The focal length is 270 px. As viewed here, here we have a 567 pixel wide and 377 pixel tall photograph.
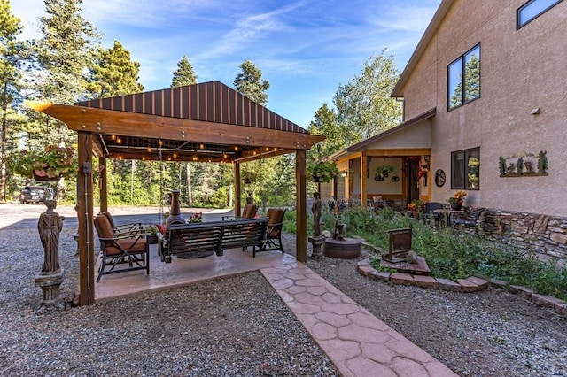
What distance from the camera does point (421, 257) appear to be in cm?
470

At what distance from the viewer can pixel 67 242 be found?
23.6ft

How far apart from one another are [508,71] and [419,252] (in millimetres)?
5507

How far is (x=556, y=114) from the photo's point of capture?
566cm

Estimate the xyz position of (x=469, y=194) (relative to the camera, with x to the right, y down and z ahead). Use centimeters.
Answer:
(558, 17, 825)

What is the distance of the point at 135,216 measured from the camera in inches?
500

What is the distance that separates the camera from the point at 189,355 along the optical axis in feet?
8.01

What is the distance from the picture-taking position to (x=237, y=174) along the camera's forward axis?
28.9 ft

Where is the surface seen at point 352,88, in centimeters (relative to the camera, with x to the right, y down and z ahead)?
(515, -748, 2059)

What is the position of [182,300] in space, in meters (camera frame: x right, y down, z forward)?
(-1.33, 1.47, 3.60)

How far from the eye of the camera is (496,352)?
8.16 ft

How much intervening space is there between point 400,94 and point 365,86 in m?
7.28

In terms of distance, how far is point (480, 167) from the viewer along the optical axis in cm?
779

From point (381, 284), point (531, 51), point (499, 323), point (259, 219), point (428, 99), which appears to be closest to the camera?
point (499, 323)

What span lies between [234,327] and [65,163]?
3.25 m

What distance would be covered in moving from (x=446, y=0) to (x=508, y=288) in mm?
9567

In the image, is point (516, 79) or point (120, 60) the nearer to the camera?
point (516, 79)

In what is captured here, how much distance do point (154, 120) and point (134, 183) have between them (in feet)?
63.8

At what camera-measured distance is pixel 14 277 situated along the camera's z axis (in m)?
4.58

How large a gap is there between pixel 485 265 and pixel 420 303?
6.30 feet

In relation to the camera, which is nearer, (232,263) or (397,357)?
(397,357)

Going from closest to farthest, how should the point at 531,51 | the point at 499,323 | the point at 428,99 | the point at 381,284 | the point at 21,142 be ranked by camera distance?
the point at 499,323 < the point at 381,284 < the point at 531,51 < the point at 428,99 < the point at 21,142

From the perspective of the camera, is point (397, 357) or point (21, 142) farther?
point (21, 142)
